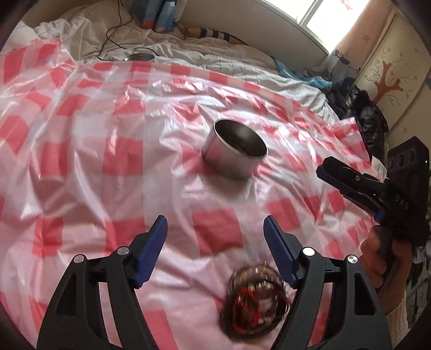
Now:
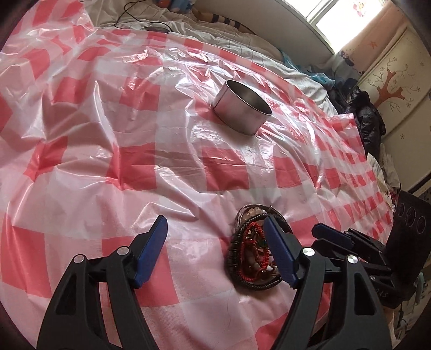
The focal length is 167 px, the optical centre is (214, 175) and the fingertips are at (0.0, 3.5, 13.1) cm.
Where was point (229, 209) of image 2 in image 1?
[223, 271]
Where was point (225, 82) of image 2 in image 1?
[214, 124]
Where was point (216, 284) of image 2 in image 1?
[212, 339]
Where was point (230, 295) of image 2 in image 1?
[224, 345]
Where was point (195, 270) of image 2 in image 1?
[192, 331]
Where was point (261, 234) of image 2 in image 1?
[253, 296]
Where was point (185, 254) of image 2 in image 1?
[183, 320]
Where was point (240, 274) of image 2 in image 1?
[234, 328]
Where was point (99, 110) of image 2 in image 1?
[84, 187]
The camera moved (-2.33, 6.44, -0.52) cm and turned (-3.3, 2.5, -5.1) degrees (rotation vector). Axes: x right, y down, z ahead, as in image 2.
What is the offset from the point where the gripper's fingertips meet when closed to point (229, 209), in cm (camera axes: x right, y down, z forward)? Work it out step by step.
Same point in image 1: (223, 271)
Lens distortion: too large to triangulate
Depth by eye ≈ 17.9 cm
Right of the camera ≈ 1.6 cm
Down from the camera ≈ 3.8 cm
Offset = (right, down, depth) - fingertips = (1.6, 3.8, 17.9) - (0.0, 3.5, 13.1) = (1.6, 0.3, 4.8) cm
Between the fingers? no
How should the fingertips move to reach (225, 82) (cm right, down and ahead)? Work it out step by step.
Same point in image 1: (214, 124)
Lens distortion: too large to triangulate
Depth by eye ≈ 24.3 cm
Right of the camera ≈ 1.9 cm
Down from the camera ≈ -15.2 cm
Offset = (right, down, depth) - fingertips = (1.9, -15.2, 24.3) - (0.0, 3.5, 13.1) = (1.9, -18.7, 11.2) cm
Between the fingers? no
